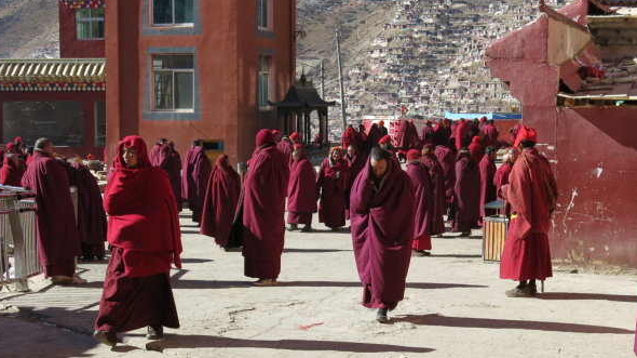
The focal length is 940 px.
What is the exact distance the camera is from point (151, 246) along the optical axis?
7.23 m

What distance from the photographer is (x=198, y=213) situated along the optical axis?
1649 cm

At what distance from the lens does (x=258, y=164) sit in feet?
34.0

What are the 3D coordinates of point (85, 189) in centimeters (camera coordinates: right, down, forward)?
(-283, 13, 1135)

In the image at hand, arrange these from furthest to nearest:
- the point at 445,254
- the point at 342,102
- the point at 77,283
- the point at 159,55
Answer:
the point at 342,102, the point at 159,55, the point at 445,254, the point at 77,283

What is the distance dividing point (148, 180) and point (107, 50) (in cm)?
1845

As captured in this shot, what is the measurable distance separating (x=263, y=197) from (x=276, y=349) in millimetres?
3065

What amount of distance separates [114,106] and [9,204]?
1603 centimetres

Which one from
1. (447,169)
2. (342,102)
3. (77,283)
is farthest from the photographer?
(342,102)

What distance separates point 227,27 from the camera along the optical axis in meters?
24.0

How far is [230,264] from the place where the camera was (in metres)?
11.9

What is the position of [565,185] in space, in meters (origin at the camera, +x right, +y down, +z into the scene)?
(2.93, 0.08, 11.13)

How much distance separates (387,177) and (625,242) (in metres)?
3.97

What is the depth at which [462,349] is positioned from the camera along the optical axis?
7.37 metres

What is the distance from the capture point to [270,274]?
33.3 ft

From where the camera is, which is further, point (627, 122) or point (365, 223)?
point (627, 122)

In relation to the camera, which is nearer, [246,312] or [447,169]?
[246,312]

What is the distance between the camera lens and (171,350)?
7.34 metres

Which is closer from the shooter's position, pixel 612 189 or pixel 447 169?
pixel 612 189

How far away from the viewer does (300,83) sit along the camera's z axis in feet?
90.8

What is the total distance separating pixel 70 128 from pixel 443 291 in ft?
69.5

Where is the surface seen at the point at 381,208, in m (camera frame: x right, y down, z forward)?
(0.55, 0.25, 8.18)

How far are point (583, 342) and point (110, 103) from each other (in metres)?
19.5
